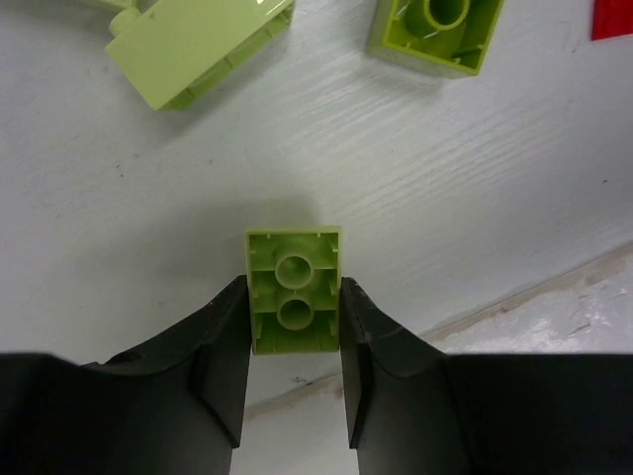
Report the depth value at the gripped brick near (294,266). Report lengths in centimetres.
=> 13.0 cm or so.
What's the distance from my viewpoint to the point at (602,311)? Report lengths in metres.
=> 0.175 m from the camera.
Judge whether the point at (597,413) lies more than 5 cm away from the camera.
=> no
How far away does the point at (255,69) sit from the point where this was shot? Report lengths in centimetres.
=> The point at (255,69) sits about 13.0 cm away.
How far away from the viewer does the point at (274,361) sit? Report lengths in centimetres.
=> Maybe 16.9 cm.
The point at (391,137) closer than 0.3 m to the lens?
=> yes
